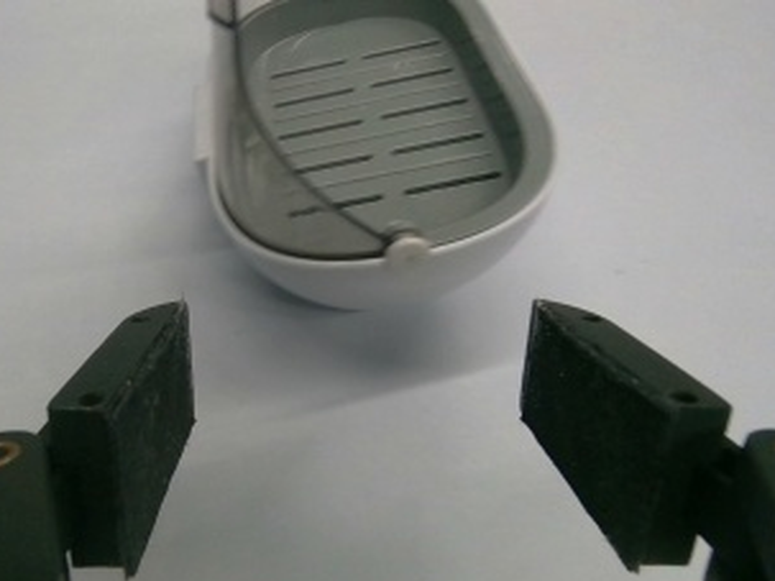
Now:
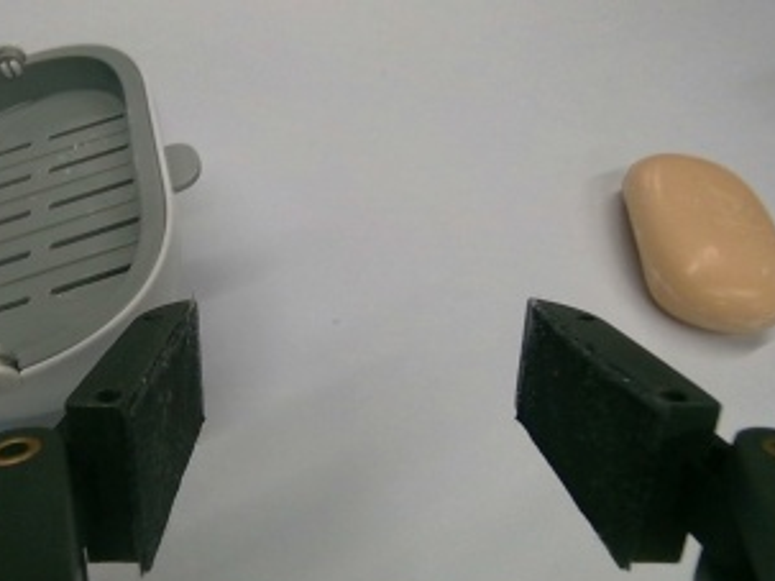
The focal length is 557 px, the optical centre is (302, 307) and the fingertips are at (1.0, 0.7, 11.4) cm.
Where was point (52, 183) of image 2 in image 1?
[378, 97]
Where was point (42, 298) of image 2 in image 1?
[396, 196]
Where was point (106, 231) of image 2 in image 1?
[449, 143]
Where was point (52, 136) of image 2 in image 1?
[366, 56]
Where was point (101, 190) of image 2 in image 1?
[435, 106]
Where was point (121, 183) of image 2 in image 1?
[456, 101]
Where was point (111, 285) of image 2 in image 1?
[473, 191]
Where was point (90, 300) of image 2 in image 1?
[453, 202]
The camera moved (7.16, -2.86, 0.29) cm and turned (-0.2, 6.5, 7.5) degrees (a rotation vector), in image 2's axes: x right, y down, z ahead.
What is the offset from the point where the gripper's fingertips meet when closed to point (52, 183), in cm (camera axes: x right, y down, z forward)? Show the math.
In image 1: (378, 97)
Lens distortion: small
Without the rotation = (378, 97) rotated by (0.2, -6.5, -7.5) degrees = (287, 92)
Disparity in x = 287 - 52 = 235 px
Pixels from centre = 287 - 302 = -15 px
Depth = (focal length × move right - pixels from centre × move ahead) / disparity = (557 × 7.16 - (-15) × 0.29) / 235 = (3988.12 - (-4.35)) / 235 = 3992.47 / 235 = 17.0 cm
Right of the camera = (x - centre x) × depth / focal length = (52 - 302) × 17.0 / 557 = -7.6 cm
Down from the camera = (y - centre y) × depth / focal length = (183 - 307) × 17.0 / 557 = -3.8 cm
Offset = (right, down, depth) - fingertips = (-7.6, -3.8, 17.0) - (1.0, 0.7, 11.4) = (-8.6, -4.5, 5.6) cm
Is that point where the fingertips would close? no
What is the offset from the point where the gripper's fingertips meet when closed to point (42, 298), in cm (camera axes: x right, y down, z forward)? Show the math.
In image 1: (396, 196)
Lens distortion: small
Without the rotation = (396, 196) rotated by (0.2, -6.5, -7.5) degrees = (317, 188)
Disparity in x = 317 - 42 = 275 px
Pixels from centre = 317 - 302 = 15 px
Depth = (focal length × move right - pixels from centre × move ahead) / disparity = (557 × 7.16 - 15 × 0.29) / 275 = (3988.12 - 4.35) / 275 = 3983.77 / 275 = 14.5 cm
Right of the camera = (x - centre x) × depth / focal length = (42 - 302) × 14.5 / 557 = -6.8 cm
Down from the camera = (y - centre y) × depth / focal length = (298 - 307) × 14.5 / 557 = -0.2 cm
Offset = (right, down, depth) - fingertips = (-6.8, -0.2, 14.5) - (1.0, 0.7, 11.4) = (-7.8, -0.9, 3.1) cm
Is that point where the fingertips would close? no
